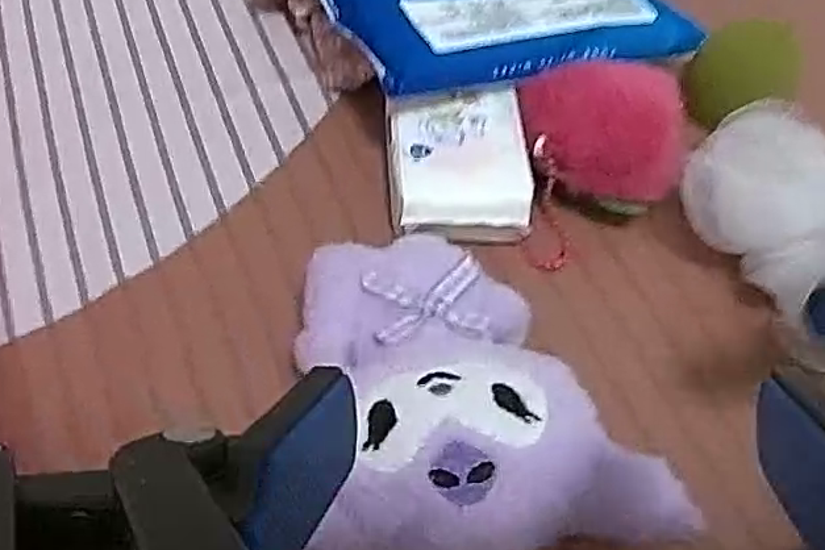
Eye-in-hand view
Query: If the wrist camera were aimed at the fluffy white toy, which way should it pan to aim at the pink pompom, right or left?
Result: left
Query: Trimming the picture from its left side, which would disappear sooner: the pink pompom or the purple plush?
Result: the purple plush
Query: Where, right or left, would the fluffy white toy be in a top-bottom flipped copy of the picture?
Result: right
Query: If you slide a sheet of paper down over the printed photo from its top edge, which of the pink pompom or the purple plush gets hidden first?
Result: the pink pompom
